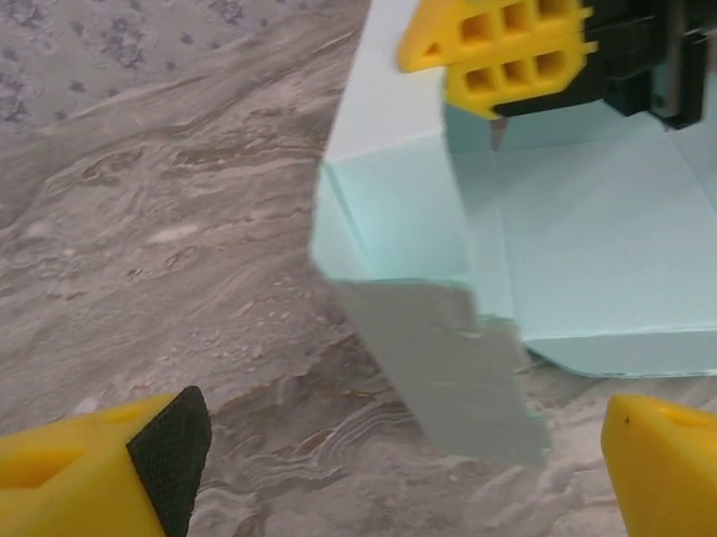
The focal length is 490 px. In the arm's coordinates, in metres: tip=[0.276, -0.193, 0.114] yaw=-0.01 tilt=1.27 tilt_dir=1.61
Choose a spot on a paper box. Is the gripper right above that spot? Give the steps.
Paper box: pixel (613, 250)
Going straight down, the gripper lands: below the picture
Error right in the picture ≈ 0.088 m
Error up in the picture ≈ 0.124 m
Picture right, in the arm's axes = (cos(yaw), sin(yaw)) = (cos(-0.01), sin(-0.01)) = (1.000, -0.010)
Picture up, in the arm's axes = (-sin(yaw), cos(yaw)) = (0.010, 1.000)
Move = error right × picture right + error up × picture up = 0.088 × (1.000, -0.010) + 0.124 × (0.010, 1.000) = (0.089, 0.123) m
New position = tip + move = (0.276, -0.193) + (0.089, 0.123) = (0.365, -0.070) m
Length of the move = √(0.089² + 0.123²) = 0.152 m
Lined up (within 0.02 m)? 0.152 ≥ 0.02, so no
